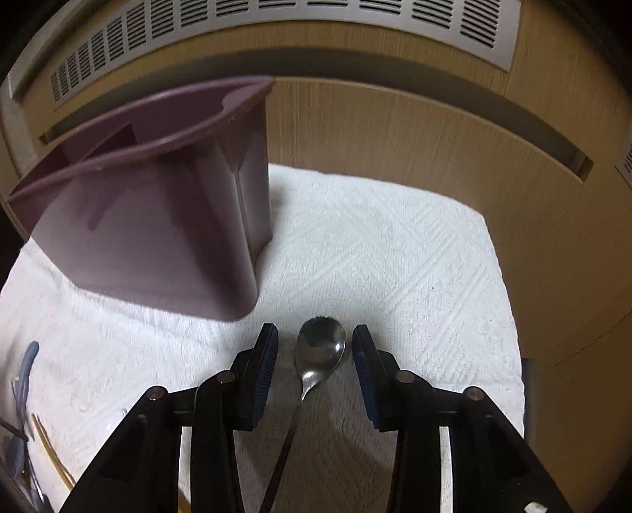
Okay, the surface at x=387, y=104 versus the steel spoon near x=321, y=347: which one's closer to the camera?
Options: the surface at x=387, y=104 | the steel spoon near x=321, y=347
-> the steel spoon near x=321, y=347
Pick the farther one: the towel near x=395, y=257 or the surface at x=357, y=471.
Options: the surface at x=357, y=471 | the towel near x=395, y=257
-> the towel near x=395, y=257
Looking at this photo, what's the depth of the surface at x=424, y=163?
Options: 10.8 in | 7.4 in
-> 7.4 in
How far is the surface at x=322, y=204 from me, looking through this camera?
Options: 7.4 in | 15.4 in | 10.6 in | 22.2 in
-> 7.4 in
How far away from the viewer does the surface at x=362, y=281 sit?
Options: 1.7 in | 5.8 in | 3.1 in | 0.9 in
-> 5.8 in
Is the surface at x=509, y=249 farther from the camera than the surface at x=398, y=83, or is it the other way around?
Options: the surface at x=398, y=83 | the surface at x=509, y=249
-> the surface at x=509, y=249
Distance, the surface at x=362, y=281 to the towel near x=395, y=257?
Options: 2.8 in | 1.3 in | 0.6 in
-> 1.3 in
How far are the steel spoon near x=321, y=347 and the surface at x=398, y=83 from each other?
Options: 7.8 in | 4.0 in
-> 7.8 in
